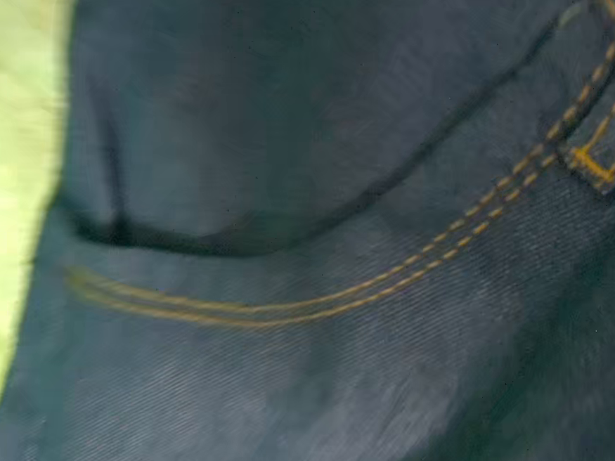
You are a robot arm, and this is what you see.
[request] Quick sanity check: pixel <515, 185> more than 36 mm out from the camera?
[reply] yes
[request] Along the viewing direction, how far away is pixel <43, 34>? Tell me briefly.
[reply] The distance between the lens and pixel <43, 34> is 150 mm.
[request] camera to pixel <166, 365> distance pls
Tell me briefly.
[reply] Looking through the camera, pixel <166, 365> is about 148 mm away.
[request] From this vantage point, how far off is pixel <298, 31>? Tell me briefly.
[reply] Pixel <298, 31> is at a depth of 106 mm.
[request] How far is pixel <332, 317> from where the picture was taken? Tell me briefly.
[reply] The distance between the lens and pixel <332, 317> is 114 mm.
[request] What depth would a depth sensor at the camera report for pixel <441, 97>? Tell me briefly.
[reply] From the viewpoint of this photo, pixel <441, 97> is 91 mm away.
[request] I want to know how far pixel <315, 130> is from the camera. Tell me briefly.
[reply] The distance between the lens and pixel <315, 130> is 109 mm.
